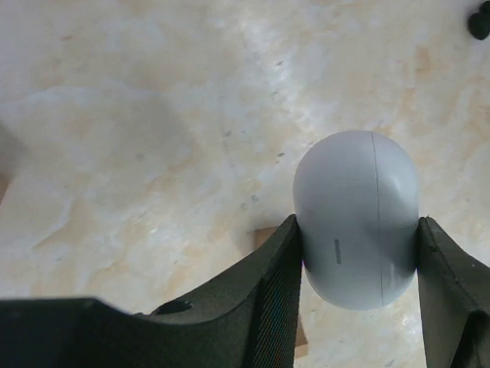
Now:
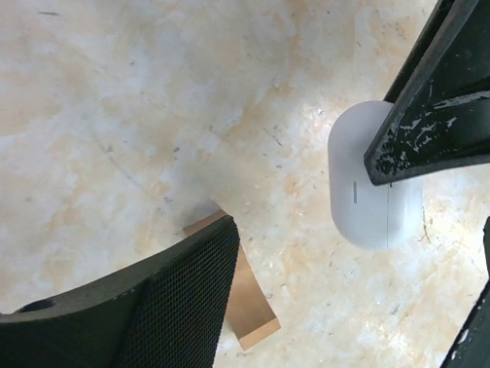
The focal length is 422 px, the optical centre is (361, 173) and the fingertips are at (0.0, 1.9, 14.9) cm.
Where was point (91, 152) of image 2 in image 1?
[212, 131]
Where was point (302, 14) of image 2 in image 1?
[425, 72]
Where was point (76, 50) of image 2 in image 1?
[241, 34]
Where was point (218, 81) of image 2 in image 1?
[339, 105]
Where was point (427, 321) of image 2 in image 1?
out of view
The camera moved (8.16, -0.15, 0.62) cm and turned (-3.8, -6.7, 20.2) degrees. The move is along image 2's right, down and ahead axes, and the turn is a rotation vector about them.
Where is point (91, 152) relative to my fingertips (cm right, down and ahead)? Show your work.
Same point in image 1: (212, 131)
Lens distortion: small
Corrected for the turn = (212, 131) rotated by (3.8, 6.7, -20.2) degrees = (254, 149)
Parallax in x = 254 - 91 = 163 px
Pixels from centre = 254 - 361 = -107 px
Depth = (focal length * move right - pixels from centre * move ahead) / parallax = (422 * 8.16 - (-107) * 0.62) / 163 = (3443.52 - (-66.34)) / 163 = 3509.86 / 163 = 21.5 cm
Right of the camera = (x - centre x) * depth / focal length = (91 - 361) * 21.5 / 422 = -13.8 cm
Down from the camera = (y - centre y) * depth / focal length = (152 - 173) * 21.5 / 422 = -1.1 cm
From the fingertips = (right, down, depth) - fingertips = (-13.8, -1.1, 21.5) - (0.0, 1.9, 14.9) = (-13.8, -3.0, 6.6) cm
Is that point where the fingertips would close? no
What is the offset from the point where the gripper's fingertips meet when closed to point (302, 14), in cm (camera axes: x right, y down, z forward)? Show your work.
Same point in image 1: (425, 72)
Lens distortion: small
Corrected for the turn = (425, 72) rotated by (3.8, 6.7, -20.2) degrees = (432, 15)
Parallax in x = 432 - 302 = 130 px
Pixels from centre = 432 - 361 = 71 px
Depth = (focal length * move right - pixels from centre * move ahead) / parallax = (422 * 8.16 - 71 * 0.62) / 130 = (3443.52 - 44.02) / 130 = 3399.5 / 130 = 26.1 cm
Right of the camera = (x - centre x) * depth / focal length = (302 - 361) * 26.1 / 422 = -3.6 cm
Down from the camera = (y - centre y) * depth / focal length = (14 - 173) * 26.1 / 422 = -9.8 cm
From the fingertips = (right, down, depth) - fingertips = (-3.6, -9.8, 26.1) - (0.0, 1.9, 14.9) = (-3.6, -11.7, 11.2) cm
Is that point where the fingertips would close? no
